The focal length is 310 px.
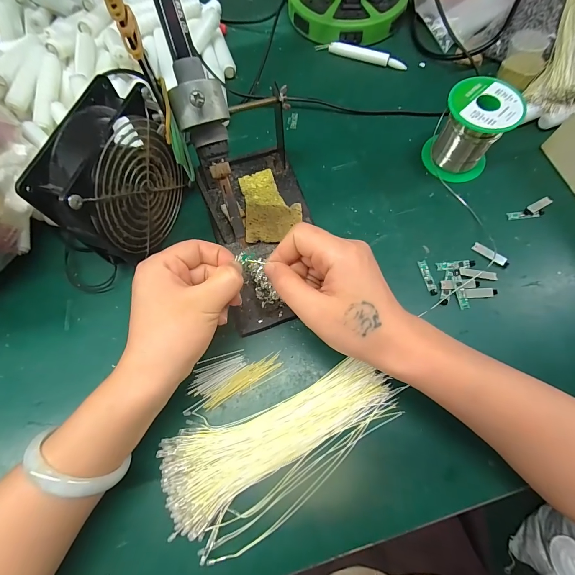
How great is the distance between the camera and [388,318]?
200 millimetres

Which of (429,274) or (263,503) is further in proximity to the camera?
(429,274)

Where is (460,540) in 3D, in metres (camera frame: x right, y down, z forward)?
(0.210, 0.308, 0.371)

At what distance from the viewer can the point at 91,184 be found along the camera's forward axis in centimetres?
20.9

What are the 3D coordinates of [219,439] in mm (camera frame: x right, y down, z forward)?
(-55, 123, 247)

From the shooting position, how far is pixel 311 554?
22.4 cm

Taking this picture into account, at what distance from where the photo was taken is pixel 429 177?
0.34 metres

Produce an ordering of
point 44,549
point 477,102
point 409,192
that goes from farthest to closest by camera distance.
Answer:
point 409,192
point 477,102
point 44,549

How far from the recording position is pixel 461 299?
0.939ft

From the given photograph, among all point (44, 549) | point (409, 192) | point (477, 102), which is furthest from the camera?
point (409, 192)

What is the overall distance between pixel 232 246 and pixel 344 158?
0.17 m

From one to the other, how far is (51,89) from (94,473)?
365 millimetres

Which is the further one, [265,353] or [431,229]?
[431,229]

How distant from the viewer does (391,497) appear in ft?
0.78

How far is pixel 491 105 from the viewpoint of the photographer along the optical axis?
0.908 ft

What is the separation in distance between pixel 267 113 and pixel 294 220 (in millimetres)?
159

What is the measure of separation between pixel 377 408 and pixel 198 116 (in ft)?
0.81

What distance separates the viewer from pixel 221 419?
257 millimetres

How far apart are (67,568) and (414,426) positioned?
0.28m

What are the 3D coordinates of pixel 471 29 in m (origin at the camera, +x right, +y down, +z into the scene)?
(0.232, -0.325, 0.385)

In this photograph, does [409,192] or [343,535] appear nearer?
[343,535]

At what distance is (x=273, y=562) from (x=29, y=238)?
357 millimetres

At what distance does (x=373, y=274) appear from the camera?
20.2 centimetres
